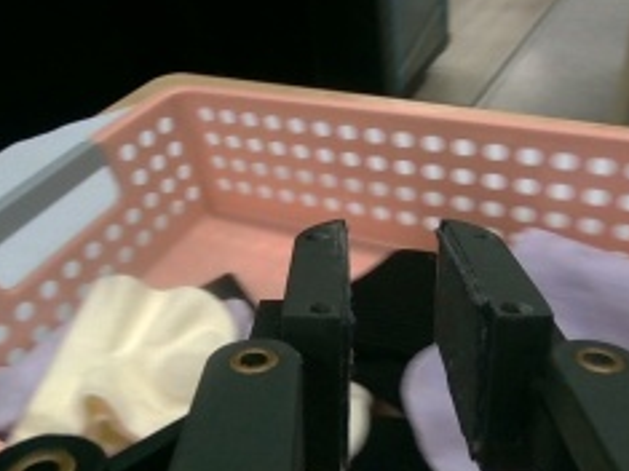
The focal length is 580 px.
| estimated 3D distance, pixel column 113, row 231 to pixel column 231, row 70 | 139.6 cm. |
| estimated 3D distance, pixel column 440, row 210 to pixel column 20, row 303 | 20.3 cm. |
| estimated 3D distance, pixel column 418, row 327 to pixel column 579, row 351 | 17.6 cm. |
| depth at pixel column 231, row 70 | 162.6 cm. |
